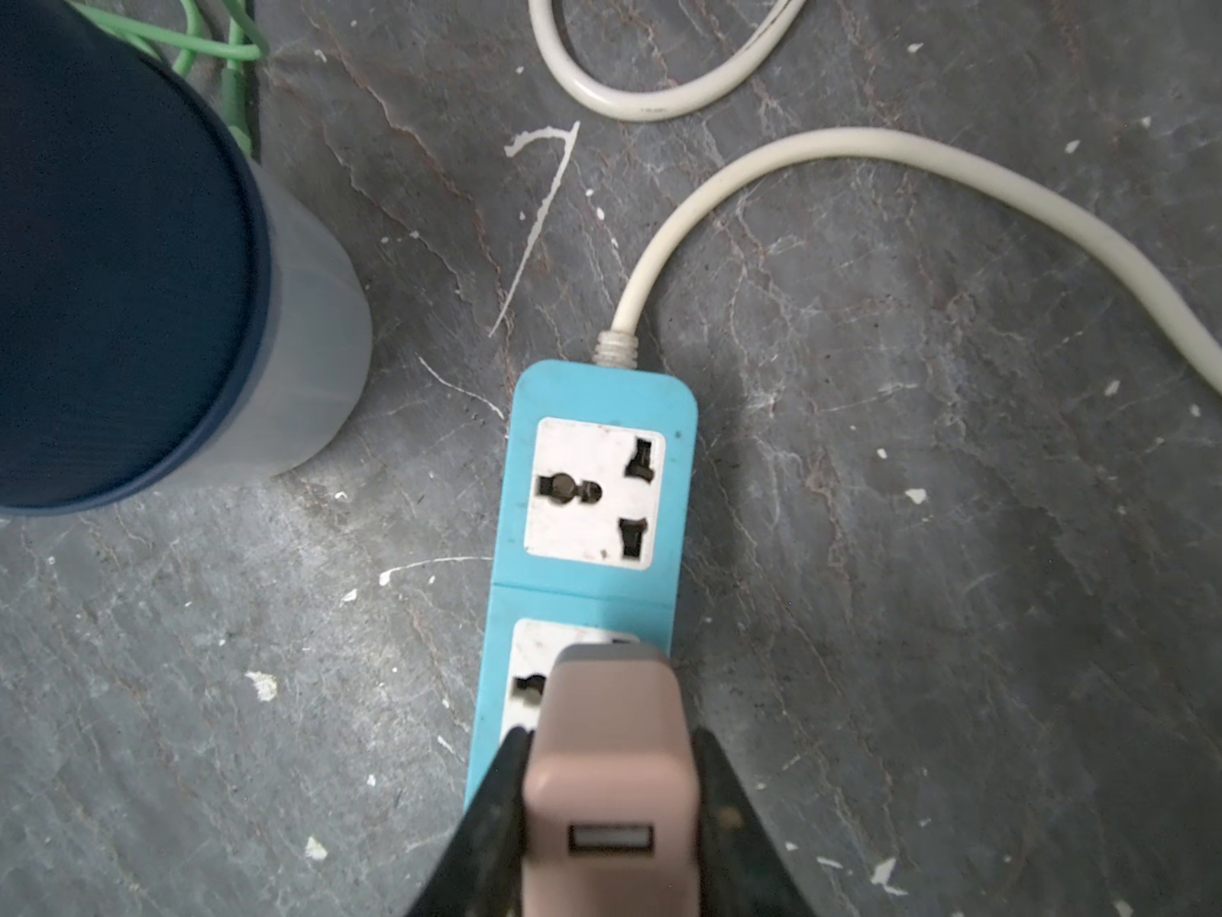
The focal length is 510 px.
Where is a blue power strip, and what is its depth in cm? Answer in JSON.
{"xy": [608, 425], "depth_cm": 13.0}
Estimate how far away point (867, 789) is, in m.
0.16
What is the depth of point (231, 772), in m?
0.16
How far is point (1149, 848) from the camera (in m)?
0.16
